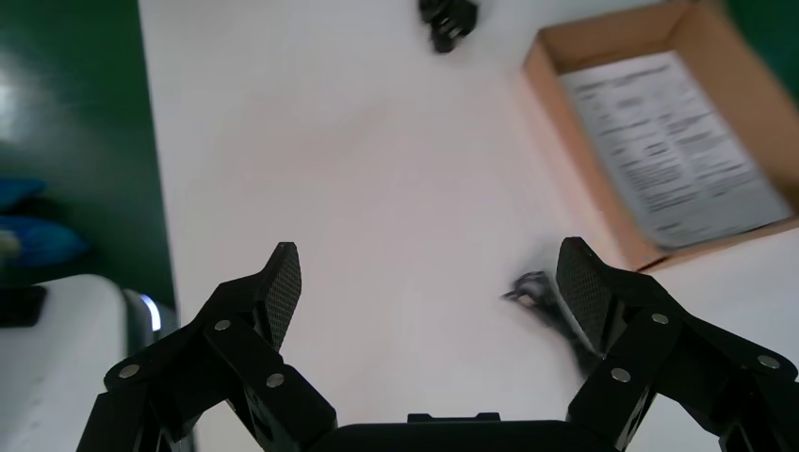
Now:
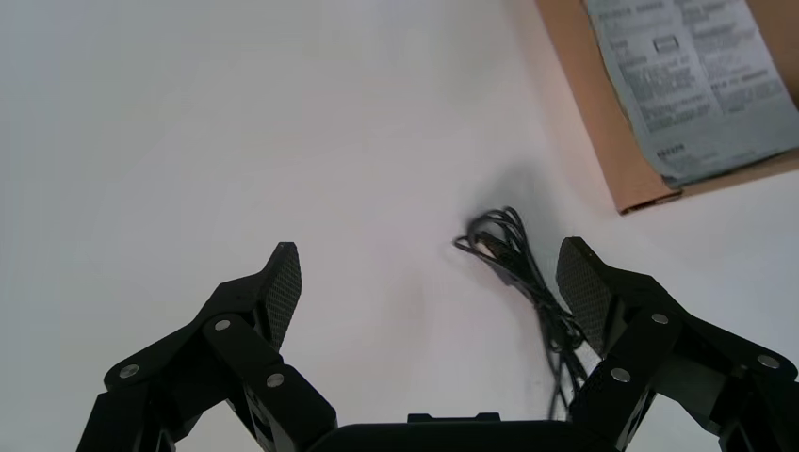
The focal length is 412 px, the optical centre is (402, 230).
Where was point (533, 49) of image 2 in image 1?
[554, 159]
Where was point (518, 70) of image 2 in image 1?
[544, 173]
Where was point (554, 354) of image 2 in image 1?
hidden
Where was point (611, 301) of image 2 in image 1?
on the gripper
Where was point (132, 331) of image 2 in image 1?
hidden
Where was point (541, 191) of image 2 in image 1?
hidden
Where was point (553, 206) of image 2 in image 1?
hidden
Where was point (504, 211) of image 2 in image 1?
[540, 274]
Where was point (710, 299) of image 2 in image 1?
hidden
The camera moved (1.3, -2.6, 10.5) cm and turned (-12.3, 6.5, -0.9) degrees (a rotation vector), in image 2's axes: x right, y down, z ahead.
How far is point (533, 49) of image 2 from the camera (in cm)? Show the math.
In image 1: (554, 159)
Lens distortion: small
With the camera's turn undone = (554, 159) rotated by (12.3, -6.5, 0.9) degrees = (512, 69)
Disparity in x = 512 - 533 = -21 px
Pixels from centre = 512 - 402 = 110 px
Depth = (focal length * move right - pixels from centre * move ahead) / disparity = (412 * 1.3 - 110 * 10.5) / (-21) = (535.6 - 1155) / (-21) = -619.4 / (-21) = 29.5 cm
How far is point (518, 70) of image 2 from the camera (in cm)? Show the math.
In image 1: (544, 173)
Lens distortion: small
With the camera's turn undone = (544, 173) rotated by (12.3, -6.5, 0.9) degrees = (501, 84)
Disparity in x = 501 - 518 = -17 px
Pixels from centre = 501 - 402 = 99 px
Depth = (focal length * move right - pixels from centre * move ahead) / disparity = (412 * 1.3 - 99 * 10.5) / (-17) = (535.6 - 1039.5) / (-17) = -503.9 / (-17) = 29.6 cm
